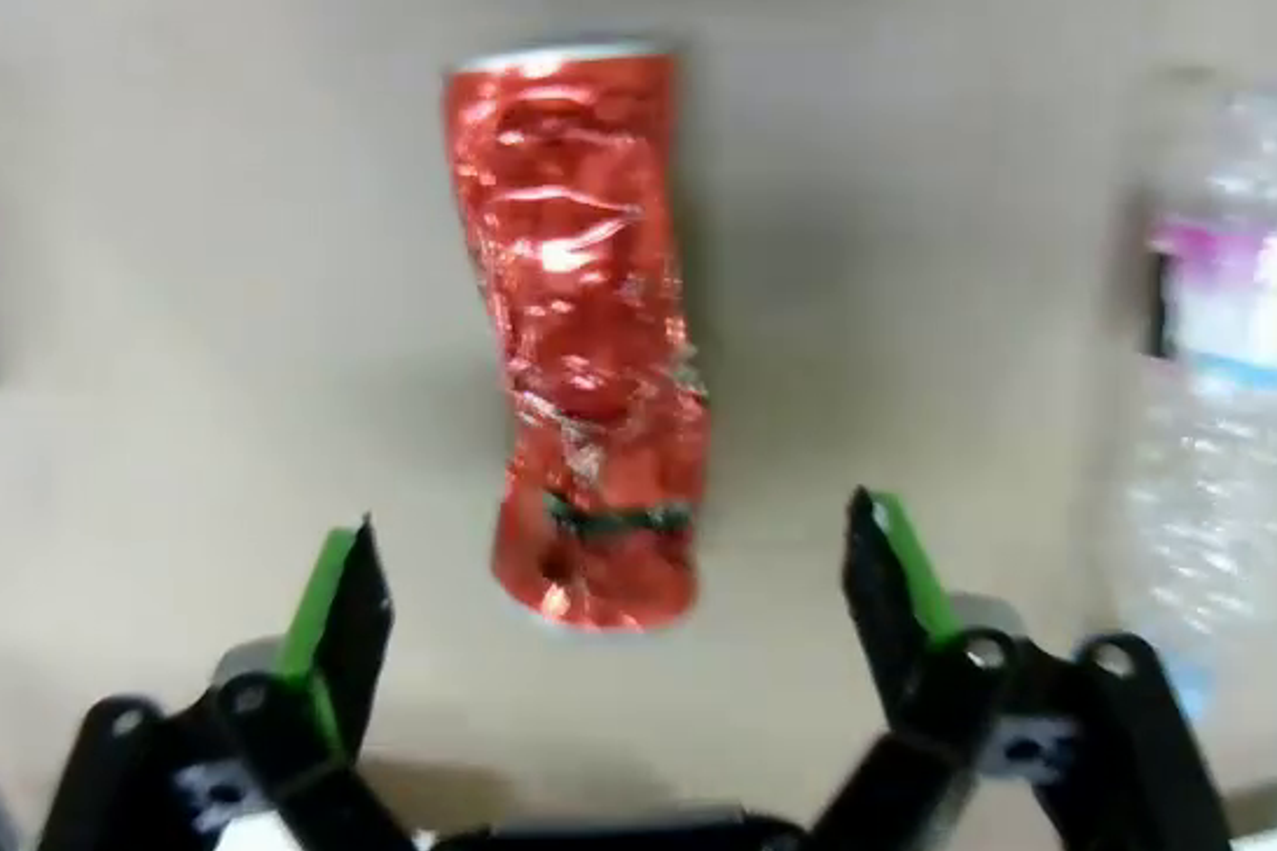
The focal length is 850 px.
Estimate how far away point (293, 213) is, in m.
0.20
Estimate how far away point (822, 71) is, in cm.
18.2
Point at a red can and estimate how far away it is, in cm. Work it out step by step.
Location: (581, 375)
Endpoints: (554, 50), (613, 629)
Size in pixels = sqrt((613 - 554)^2 + (629 - 50)^2) = 582 px
Physical size ≈ 11.0 cm
Depth = focal length * physical size / size in pixels = 850 * 11.0 / 582 = 16.1 cm
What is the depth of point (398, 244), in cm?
20.3
